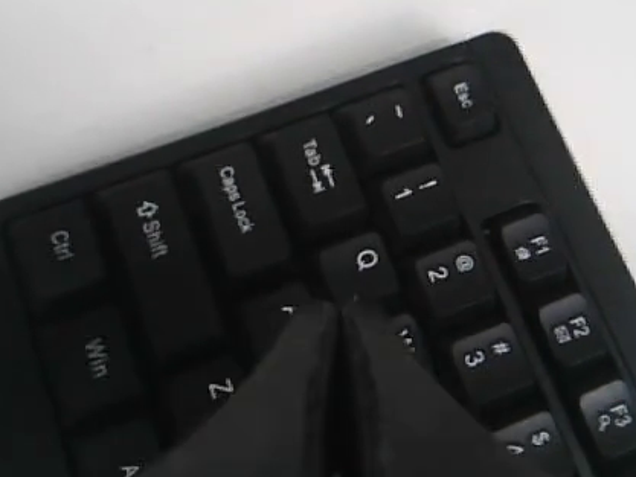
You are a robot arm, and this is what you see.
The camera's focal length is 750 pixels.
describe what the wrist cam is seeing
A corner of a black keyboard with white lettering lies rotated on a white surface, with dark, blurry gripper fingers reaching in from the bottom edge.
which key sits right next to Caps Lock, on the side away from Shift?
the Tab key
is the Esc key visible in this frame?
yes, it is
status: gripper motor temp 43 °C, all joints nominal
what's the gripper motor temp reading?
The gripper motor temp is 43 °C.
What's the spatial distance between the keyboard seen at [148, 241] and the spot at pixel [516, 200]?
8.2cm
